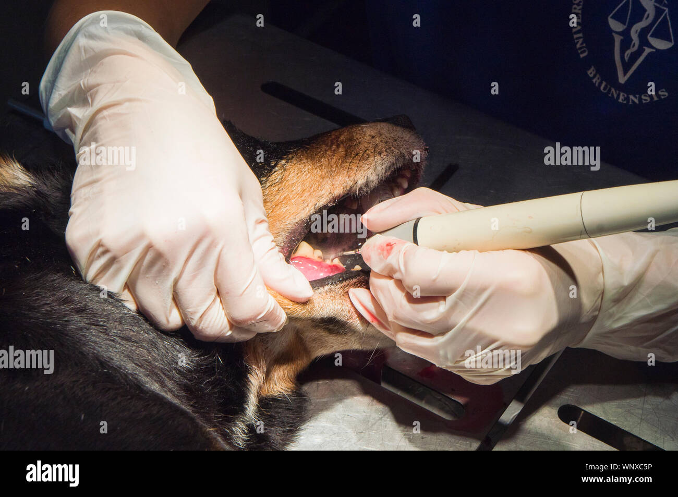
> Where along the depth axis is the white latex glove @ column 165, row 190, counting from the camera?
A: 85.1 cm
B: 40.4 cm
B
> Width of the white latex glove @ column 165, row 190 please.
A: 9.8 cm
B: 4.8 cm
A
